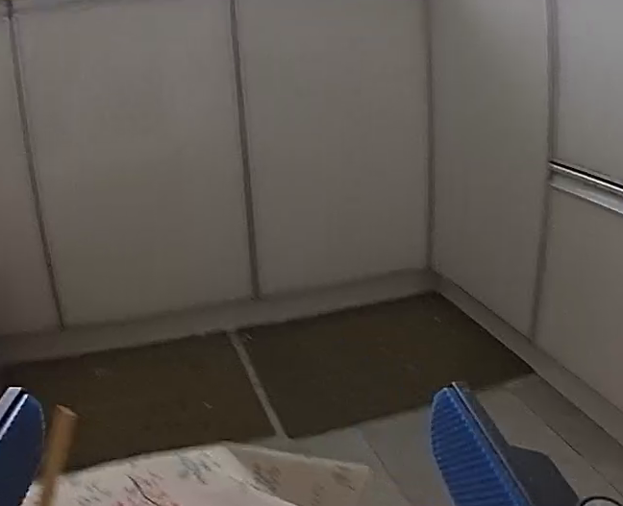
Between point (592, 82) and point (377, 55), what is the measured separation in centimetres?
48.9

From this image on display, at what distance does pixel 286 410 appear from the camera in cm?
100.6

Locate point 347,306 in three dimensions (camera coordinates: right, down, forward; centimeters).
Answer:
(8.2, 12.1, 133.8)

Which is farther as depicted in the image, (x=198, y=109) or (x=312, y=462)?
(x=198, y=109)

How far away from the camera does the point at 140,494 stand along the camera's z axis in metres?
0.45

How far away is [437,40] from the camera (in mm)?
1129

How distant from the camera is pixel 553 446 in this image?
2.853 ft

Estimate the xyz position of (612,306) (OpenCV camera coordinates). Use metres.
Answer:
(0.450, 0.080, 0.799)

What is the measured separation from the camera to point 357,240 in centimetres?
126.4

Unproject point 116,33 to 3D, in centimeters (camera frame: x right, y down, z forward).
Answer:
(-33.8, -39.2, 96.1)

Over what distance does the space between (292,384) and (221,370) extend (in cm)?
15.1

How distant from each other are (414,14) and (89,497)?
3.455ft

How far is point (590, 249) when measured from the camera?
82.9 cm

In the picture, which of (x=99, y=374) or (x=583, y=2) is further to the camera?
(x=99, y=374)

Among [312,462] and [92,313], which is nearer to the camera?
[312,462]

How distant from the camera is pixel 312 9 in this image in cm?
106.3

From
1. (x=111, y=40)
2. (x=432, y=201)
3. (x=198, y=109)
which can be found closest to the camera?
(x=111, y=40)

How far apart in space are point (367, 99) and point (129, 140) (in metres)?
0.47

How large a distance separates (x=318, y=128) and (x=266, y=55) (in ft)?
0.58

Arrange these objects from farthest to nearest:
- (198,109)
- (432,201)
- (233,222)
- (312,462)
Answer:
(432,201), (233,222), (198,109), (312,462)

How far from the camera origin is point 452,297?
134.8 cm

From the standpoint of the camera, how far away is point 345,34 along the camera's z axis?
1099 millimetres

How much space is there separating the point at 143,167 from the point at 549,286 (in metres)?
0.75
